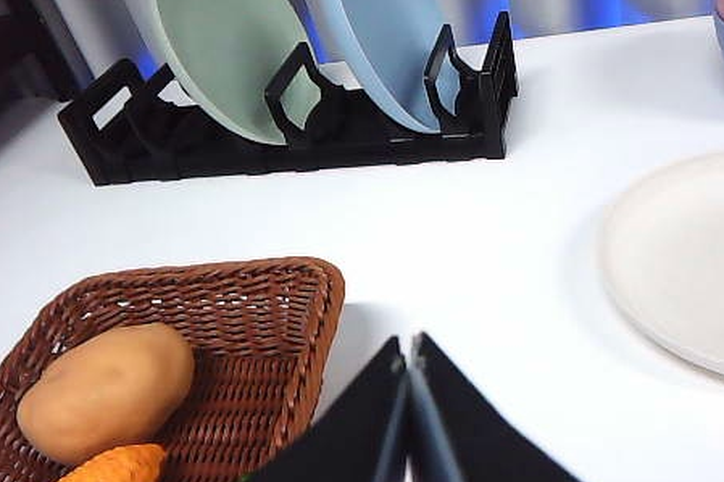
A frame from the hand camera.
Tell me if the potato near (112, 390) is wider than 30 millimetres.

yes

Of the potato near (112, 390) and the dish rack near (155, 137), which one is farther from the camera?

dish rack

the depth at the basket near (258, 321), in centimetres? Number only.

45.4

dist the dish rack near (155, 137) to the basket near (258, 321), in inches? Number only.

12.8

